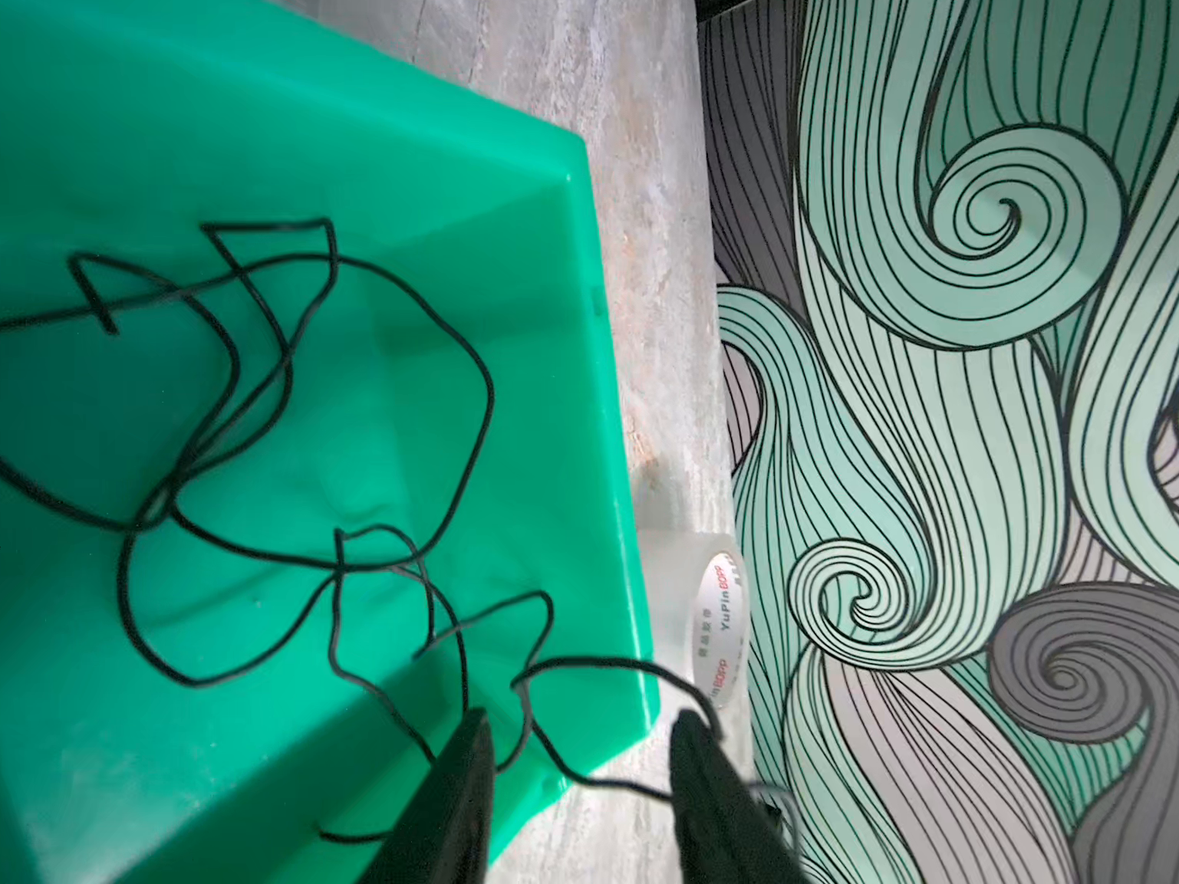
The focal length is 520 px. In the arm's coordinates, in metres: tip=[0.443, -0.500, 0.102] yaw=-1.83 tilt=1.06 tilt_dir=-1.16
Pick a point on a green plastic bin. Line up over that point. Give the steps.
Green plastic bin: at (331, 123)
Going straight down, the gripper lands at: (324, 658)
Offset right in the picture ≈ -0.045 m
Offset up in the picture ≈ 0.089 m
Picture right, in the arm's axes = (cos(yaw), sin(yaw)) = (cos(-1.83), sin(-1.83)) = (-0.256, -0.967)
Picture up, in the arm's axes = (-sin(yaw), cos(yaw)) = (0.967, -0.256)
Move = offset right * picture right + offset up * picture up = -0.045 * (-0.256, -0.967) + 0.089 * (0.967, -0.256) = (0.098, 0.021) m
New position = tip + move = (0.443, -0.500) + (0.098, 0.021) = (0.541, -0.479) m
Distance to move = sqrt(0.098^2 + 0.021^2) = 0.100 m
Already lined up (within 0.02 m)? 0.100 >= 0.02, so no
